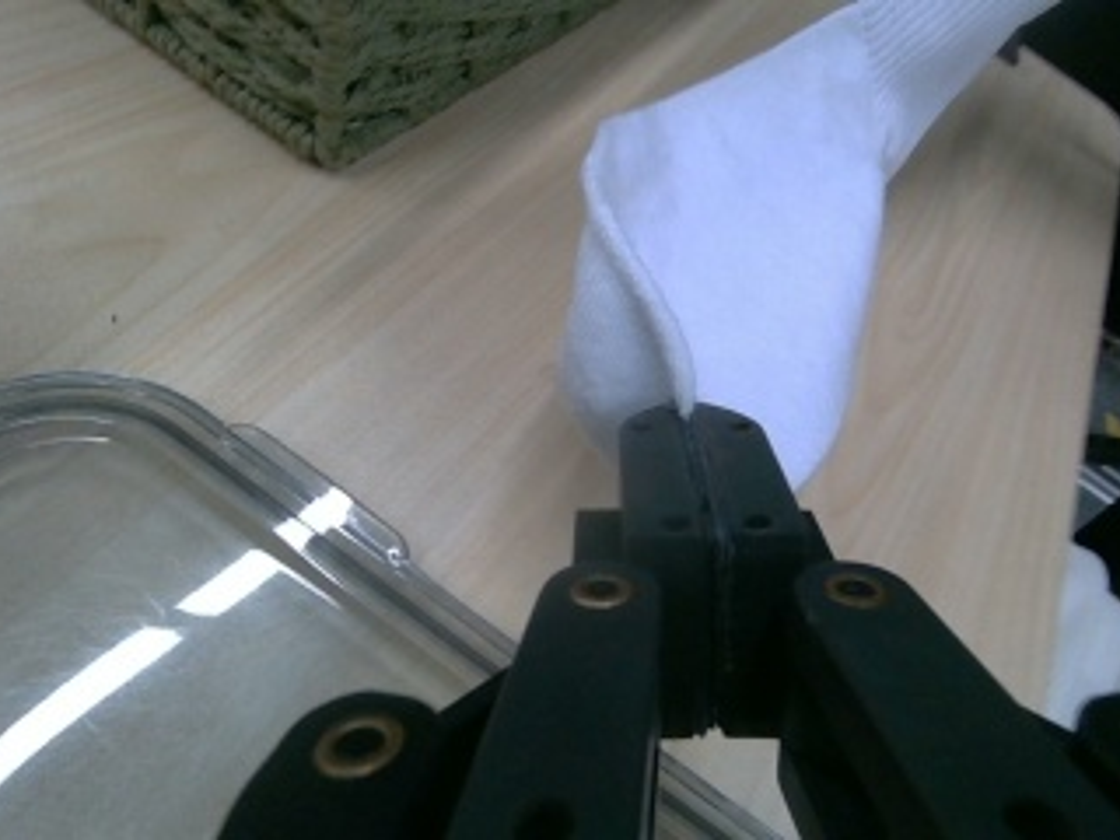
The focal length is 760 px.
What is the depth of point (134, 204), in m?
0.172
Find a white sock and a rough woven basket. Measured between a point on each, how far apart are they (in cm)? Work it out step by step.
White sock: at (733, 176), depth ≈ 17.2 cm
Rough woven basket: at (337, 71), depth ≈ 17.3 cm
Difference across the image ≈ 9.3 cm
Depth difference = 17.3 − 17.2 = 0.1 cm
Distance = √(difference across the image² + depth difference²) = √(9.3² + 0.1²) = 9.3 cm
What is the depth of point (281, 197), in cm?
18.8
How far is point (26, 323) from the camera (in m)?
0.150
